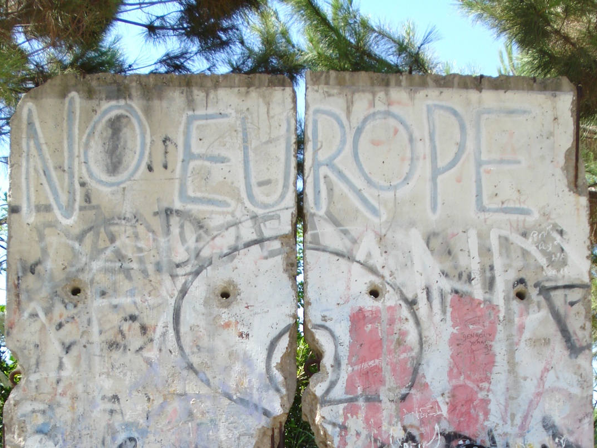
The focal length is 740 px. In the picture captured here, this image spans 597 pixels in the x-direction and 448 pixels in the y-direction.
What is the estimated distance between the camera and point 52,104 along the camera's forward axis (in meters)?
3.98

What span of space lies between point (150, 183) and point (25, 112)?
0.78 metres

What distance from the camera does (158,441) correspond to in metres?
3.69

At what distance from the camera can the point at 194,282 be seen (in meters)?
3.82

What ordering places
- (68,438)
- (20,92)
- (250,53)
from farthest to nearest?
1. (250,53)
2. (20,92)
3. (68,438)

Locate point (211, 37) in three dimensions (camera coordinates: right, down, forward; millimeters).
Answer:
(-657, -1403, 5548)

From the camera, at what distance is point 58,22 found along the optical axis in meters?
4.43

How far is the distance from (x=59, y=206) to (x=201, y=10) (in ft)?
7.22

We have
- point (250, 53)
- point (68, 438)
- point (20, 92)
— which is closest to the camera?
point (68, 438)

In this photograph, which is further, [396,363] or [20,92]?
[20,92]

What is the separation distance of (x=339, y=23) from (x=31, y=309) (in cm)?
302

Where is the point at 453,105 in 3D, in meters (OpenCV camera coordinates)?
(0.85, -0.64, 4.02)

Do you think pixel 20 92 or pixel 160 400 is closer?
pixel 160 400

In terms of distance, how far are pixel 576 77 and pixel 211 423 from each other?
10.2ft

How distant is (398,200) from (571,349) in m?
1.18

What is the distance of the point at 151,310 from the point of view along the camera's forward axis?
379cm

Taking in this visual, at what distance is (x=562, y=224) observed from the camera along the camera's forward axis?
3924 mm

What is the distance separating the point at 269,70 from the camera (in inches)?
222

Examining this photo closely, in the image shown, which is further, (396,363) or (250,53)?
(250,53)

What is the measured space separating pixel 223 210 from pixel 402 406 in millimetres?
1365

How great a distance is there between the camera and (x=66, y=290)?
3814mm

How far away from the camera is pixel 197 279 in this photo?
3.82 metres

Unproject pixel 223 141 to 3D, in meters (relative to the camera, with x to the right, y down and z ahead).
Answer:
(-0.40, -0.44, 3.95)
